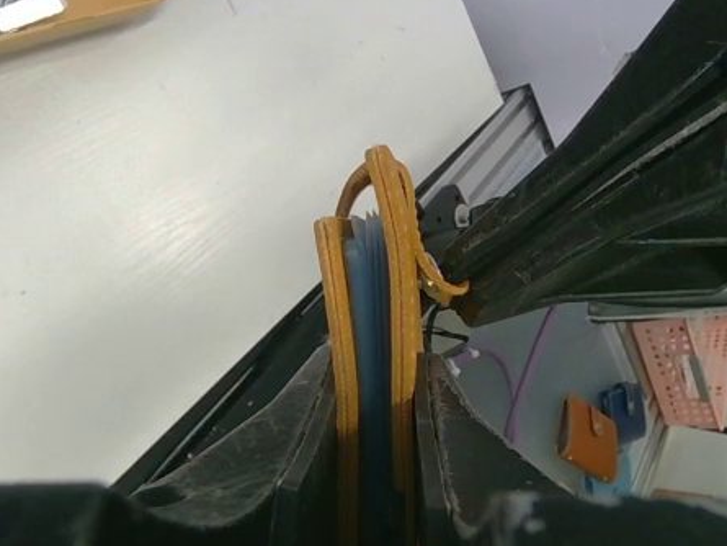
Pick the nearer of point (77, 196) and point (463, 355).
point (77, 196)
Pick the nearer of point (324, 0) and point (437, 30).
point (324, 0)
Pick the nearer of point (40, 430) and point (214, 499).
point (214, 499)
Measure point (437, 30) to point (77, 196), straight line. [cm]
42.1
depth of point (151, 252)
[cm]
46.8
